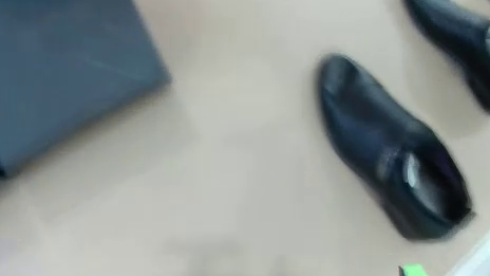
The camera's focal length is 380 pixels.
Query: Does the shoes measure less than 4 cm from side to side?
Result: no
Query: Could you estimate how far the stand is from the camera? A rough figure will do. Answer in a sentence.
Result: It's 34 cm away.
